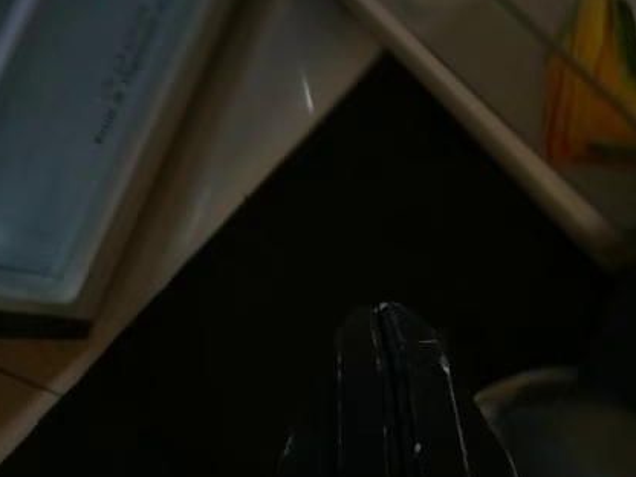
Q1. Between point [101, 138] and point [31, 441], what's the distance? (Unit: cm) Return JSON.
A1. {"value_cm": 36.3}

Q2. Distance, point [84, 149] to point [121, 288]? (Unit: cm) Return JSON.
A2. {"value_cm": 17.6}

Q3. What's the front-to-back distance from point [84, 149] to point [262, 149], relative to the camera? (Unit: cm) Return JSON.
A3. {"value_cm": 10.9}

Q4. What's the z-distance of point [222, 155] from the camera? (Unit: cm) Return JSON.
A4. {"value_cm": 70.3}

